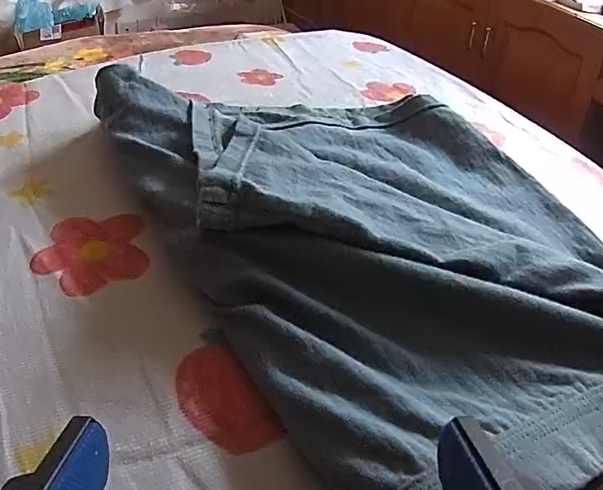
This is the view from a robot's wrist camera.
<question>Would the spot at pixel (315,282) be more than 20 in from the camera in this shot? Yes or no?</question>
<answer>No</answer>
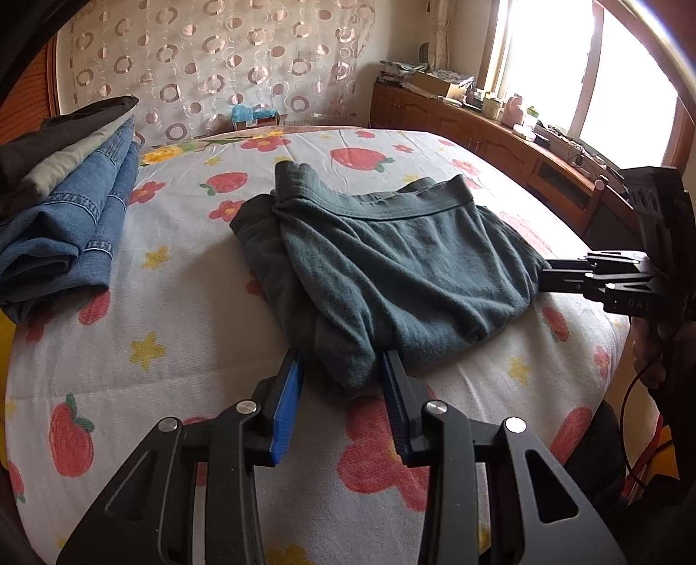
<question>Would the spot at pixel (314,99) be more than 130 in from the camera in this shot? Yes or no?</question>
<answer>No</answer>
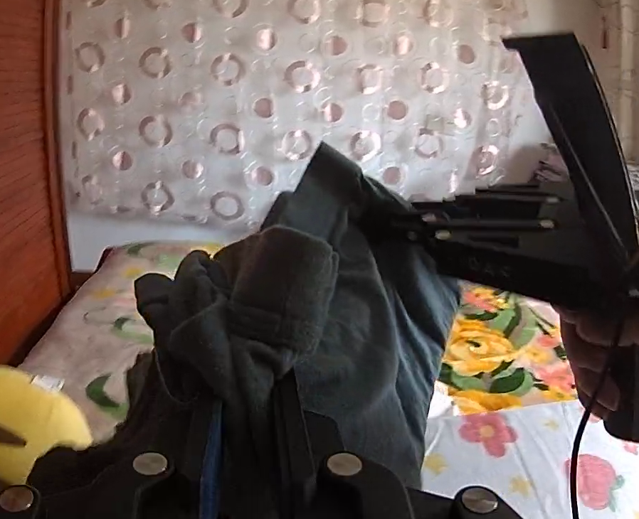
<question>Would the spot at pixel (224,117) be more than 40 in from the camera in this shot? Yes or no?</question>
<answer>Yes</answer>
